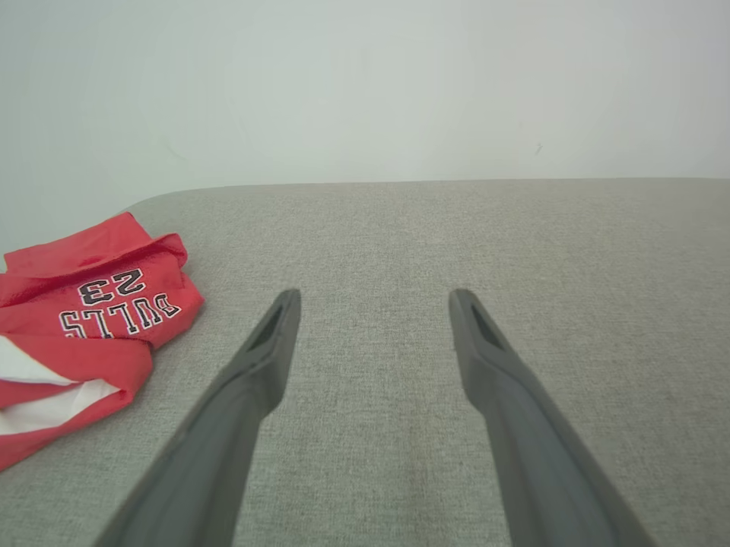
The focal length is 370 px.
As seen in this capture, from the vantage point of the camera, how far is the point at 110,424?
0.632ft

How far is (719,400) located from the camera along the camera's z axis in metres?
0.177

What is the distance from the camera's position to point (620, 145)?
0.576m

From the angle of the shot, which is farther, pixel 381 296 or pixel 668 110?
pixel 668 110

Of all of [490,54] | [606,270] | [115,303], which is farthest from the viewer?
[490,54]

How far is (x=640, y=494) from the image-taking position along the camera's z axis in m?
0.149

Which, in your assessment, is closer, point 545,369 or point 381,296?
point 545,369

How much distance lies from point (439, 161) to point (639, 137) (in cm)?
31.5

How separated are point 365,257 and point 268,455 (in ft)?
0.535

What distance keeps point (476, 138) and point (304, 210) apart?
1.118ft

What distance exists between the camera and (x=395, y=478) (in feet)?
0.537

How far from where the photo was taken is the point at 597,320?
222mm

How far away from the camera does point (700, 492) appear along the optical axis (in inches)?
5.79

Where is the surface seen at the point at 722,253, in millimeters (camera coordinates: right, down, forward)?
(277, -16, 272)

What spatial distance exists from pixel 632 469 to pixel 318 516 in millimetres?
143

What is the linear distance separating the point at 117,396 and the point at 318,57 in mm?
503

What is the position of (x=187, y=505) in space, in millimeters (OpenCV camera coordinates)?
(-27, 35, 54)

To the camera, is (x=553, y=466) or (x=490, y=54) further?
(x=490, y=54)

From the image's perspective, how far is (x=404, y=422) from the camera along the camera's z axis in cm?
18.2

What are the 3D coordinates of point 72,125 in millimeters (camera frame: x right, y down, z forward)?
(-460, -233, 578)

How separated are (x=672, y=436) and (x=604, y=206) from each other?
0.248 m

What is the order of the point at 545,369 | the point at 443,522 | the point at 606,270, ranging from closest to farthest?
the point at 443,522
the point at 545,369
the point at 606,270

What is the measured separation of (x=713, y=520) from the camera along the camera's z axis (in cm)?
13.9
